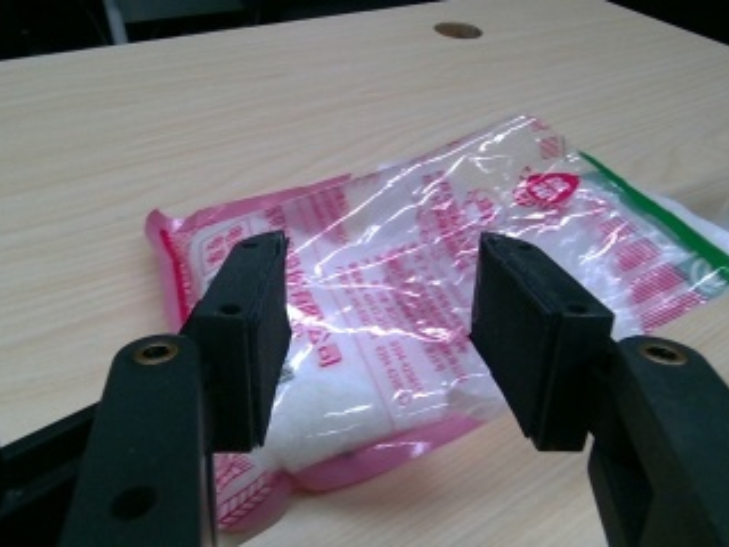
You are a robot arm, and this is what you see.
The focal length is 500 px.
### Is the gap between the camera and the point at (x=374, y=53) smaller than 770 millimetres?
yes

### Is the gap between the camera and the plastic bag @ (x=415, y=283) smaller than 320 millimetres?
yes

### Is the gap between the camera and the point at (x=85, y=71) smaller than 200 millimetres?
no

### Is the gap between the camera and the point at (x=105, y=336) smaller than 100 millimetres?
no

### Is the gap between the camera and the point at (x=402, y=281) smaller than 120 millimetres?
no

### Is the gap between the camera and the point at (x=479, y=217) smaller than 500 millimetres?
yes

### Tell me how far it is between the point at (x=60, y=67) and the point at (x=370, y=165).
275 millimetres

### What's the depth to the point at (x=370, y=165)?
322 millimetres

